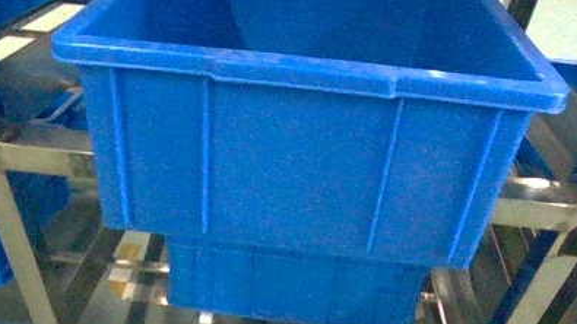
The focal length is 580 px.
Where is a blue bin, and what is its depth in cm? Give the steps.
Pixel: (287, 107)
Edges: (80, 71), (529, 116)
Span in pixels = √((529 - 80)² + (116 - 71)²) = 451 px
Physical span ≈ 31.3 cm
Depth = focal length × physical span / span in pixels = 580 × 31.3 / 451 = 40.3 cm
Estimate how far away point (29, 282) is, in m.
0.793
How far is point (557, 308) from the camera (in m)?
0.785
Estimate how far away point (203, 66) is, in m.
0.387
